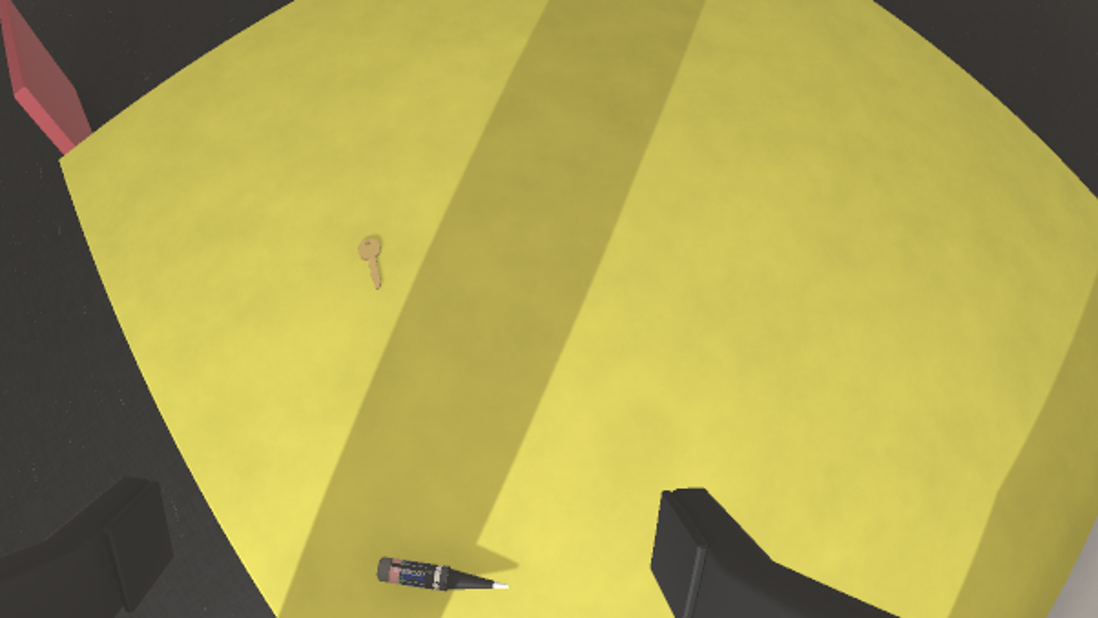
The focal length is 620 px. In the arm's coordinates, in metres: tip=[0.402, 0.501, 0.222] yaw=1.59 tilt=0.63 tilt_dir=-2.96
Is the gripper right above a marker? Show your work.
Marker: at (431, 576)
Going straight down, the gripper lands at: (491, 570)
Gap right in the image ≈ -0.038 m
Gap up in the image ≈ -0.005 m
Image right, in the arm's axes = (cos(yaw), sin(yaw)) = (cos(1.59), sin(1.59)) = (-0.019, 1.000)
Image up, in the arm's axes = (-sin(yaw), cos(yaw)) = (-1.000, -0.019)
Move = gap right × image right + gap up × image up = -0.038 × (-0.019, 1.000) + (-0.005) × (-1.000, -0.019) = (0.006, -0.038) m
Goal = tip + move = (0.402, 0.501) + (0.006, -0.038) = (0.408, 0.463) m
Length of the move = √(0.006² + (-0.038)²) = 0.038 m
Lined up (within 0.02 m)? 0.038 ≥ 0.02, so no
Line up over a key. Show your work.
Key: at (371, 257)
Going straight down, the gripper lands at: (491, 570)
Gap right in the image ≈ -0.095 m
Gap up in the image ≈ 0.245 m
Image right, in the arm's axes = (cos(yaw), sin(yaw)) = (cos(1.59), sin(1.59)) = (-0.019, 1.000)
Image up, in the arm's axes = (-sin(yaw), cos(yaw)) = (-1.000, -0.019)
Move = gap right × image right + gap up × image up = -0.095 × (-0.019, 1.000) + 0.245 × (-1.000, -0.019) = (-0.243, -0.100) m
Goal = tip + move = (0.402, 0.501) + (-0.243, -0.100) = (0.159, 0.401) m
Length of the move = √((-0.243)² + (-0.100)²) = 0.263 m
Lined up to begin with (within 0.02 m)? 0.263 ≥ 0.02, so no
